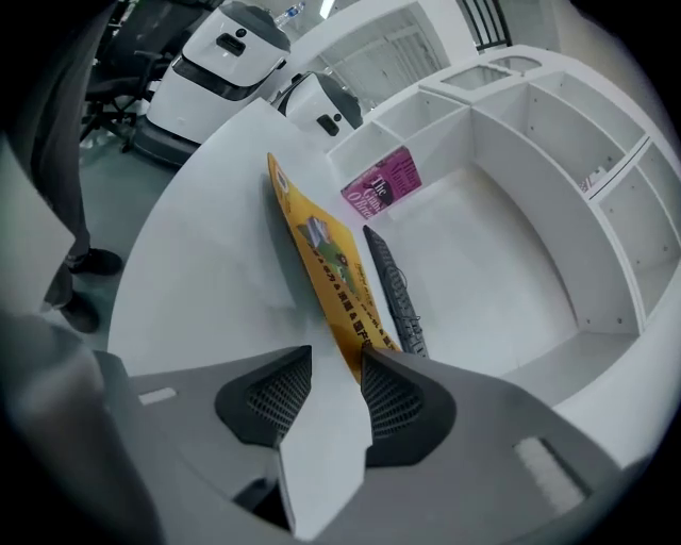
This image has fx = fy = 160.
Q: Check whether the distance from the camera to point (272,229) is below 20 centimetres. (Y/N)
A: Y
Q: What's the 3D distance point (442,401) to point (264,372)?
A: 74 millimetres
